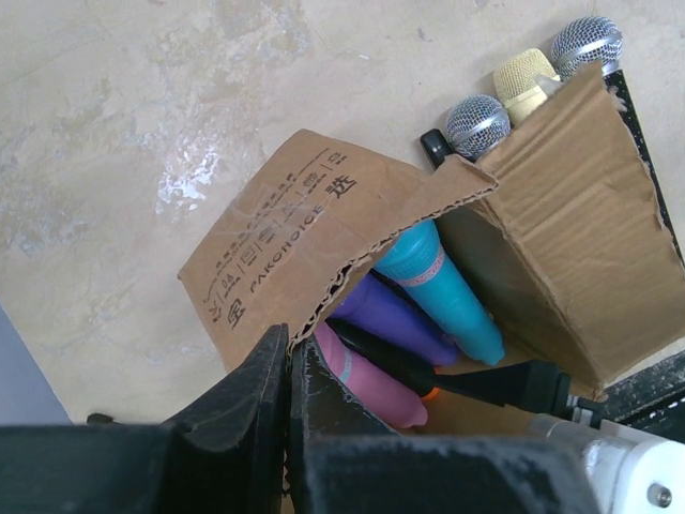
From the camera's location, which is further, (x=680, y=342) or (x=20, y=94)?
(x=680, y=342)

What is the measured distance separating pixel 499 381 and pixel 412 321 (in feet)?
0.297

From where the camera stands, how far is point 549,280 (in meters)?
0.251

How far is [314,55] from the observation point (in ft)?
1.348

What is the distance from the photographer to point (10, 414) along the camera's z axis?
422mm

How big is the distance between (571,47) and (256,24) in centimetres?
26.2

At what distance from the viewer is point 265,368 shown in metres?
0.101

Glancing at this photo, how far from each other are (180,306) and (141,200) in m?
0.106

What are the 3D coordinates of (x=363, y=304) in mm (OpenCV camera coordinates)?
(13, 30, 295)

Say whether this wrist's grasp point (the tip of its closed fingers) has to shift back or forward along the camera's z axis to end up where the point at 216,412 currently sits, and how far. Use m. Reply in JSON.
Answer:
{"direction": "back", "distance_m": 0.070}

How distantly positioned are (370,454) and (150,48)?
18.20 inches

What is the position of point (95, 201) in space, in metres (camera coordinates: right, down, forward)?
(-0.234, -0.052, 0.423)

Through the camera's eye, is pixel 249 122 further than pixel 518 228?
Yes

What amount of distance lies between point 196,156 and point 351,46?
0.562 feet

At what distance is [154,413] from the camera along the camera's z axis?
1.467 feet

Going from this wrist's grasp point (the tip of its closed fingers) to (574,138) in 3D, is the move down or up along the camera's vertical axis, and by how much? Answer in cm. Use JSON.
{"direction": "up", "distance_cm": 7.7}

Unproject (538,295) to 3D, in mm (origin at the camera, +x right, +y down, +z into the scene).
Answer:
(108, 21, 261)

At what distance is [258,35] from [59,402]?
406mm

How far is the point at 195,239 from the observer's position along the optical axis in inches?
16.86

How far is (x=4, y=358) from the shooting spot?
17.11 inches

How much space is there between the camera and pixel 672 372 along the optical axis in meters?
0.447

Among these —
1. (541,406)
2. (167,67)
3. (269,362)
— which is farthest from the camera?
(167,67)

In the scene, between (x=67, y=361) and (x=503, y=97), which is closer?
(x=503, y=97)

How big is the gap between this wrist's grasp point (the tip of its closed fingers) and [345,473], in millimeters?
118

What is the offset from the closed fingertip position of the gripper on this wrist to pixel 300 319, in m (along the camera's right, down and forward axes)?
(0.002, -0.004, 0.007)

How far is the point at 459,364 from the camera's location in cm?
32.7

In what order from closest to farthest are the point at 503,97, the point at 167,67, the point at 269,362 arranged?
the point at 269,362 < the point at 503,97 < the point at 167,67
